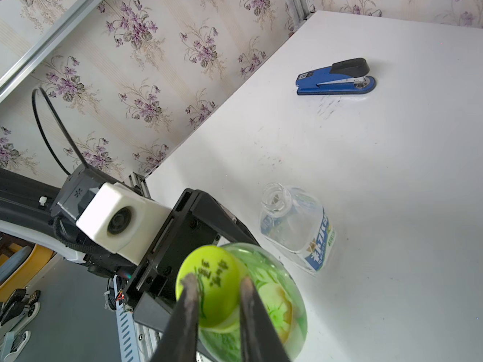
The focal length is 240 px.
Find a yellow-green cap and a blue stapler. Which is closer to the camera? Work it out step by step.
Yellow-green cap: pixel (210, 262), depth: about 9.6 cm
Blue stapler: pixel (343, 78), depth: about 48.5 cm
Comparison: 9.6 < 48.5
Closer: yellow-green cap
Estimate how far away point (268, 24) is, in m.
0.78
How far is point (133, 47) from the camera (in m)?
0.64
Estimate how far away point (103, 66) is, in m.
0.63
